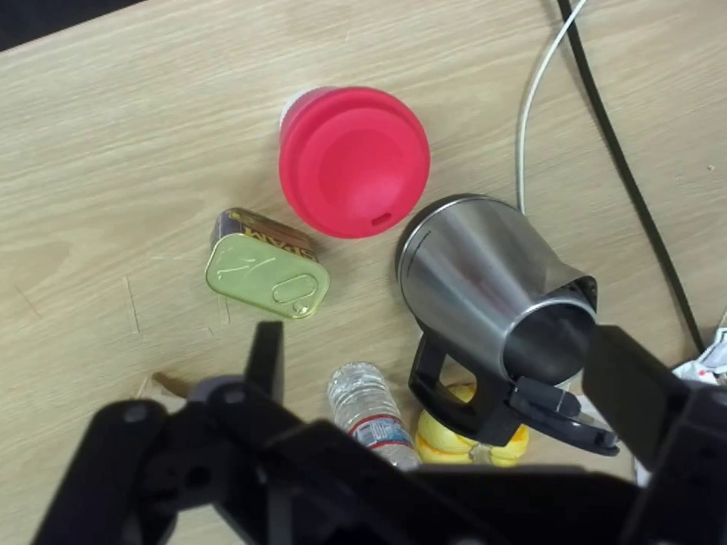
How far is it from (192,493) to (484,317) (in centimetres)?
34.7

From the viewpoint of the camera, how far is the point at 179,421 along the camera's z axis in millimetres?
111

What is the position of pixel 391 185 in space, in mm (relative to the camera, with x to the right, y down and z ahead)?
(17, -53, 342)

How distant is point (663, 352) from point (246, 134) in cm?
57.3

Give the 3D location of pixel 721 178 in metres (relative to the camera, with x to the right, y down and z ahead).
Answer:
(0.387, -0.102, 0.625)

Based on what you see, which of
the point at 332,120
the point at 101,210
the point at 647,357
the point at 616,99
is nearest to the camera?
the point at 647,357

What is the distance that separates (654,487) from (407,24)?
1.519 ft

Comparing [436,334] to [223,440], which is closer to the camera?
[223,440]

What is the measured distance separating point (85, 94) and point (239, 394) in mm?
425

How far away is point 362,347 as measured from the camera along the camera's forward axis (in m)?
0.61

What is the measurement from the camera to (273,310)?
47.5 centimetres

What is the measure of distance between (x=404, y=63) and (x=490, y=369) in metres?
0.27

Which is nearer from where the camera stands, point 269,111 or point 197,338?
point 269,111

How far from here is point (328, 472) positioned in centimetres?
8.5

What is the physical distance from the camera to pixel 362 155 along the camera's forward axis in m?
0.33

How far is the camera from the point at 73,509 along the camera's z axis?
0.08 metres

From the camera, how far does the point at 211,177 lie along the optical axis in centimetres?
49.5

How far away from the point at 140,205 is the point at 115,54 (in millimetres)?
127

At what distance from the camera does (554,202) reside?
59.0cm

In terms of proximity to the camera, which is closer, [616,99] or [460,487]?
[460,487]

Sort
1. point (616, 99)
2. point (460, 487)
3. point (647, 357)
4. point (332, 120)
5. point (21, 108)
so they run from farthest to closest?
point (616, 99) > point (21, 108) > point (332, 120) > point (647, 357) > point (460, 487)

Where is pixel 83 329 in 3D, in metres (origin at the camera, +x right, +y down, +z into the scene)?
(-0.273, 0.056, 0.527)

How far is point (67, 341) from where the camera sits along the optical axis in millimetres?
528
